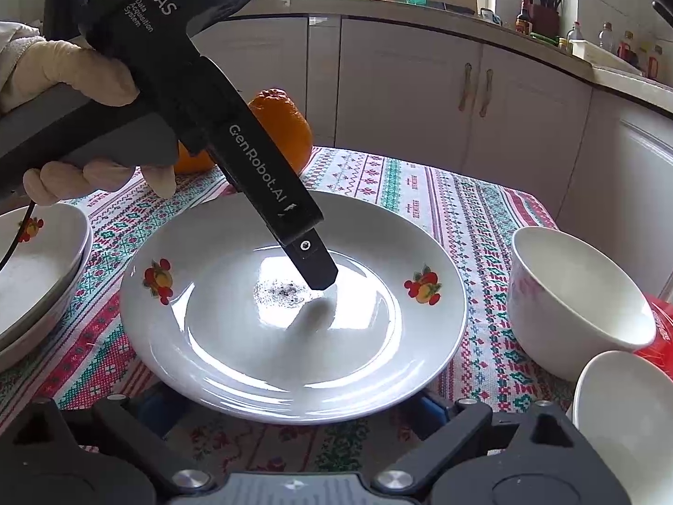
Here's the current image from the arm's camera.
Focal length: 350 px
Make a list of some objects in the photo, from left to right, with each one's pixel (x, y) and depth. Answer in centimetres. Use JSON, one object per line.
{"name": "orange fruit", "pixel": [278, 114], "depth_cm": 29.2}
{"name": "white bowl", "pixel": [568, 304], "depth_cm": 18.5}

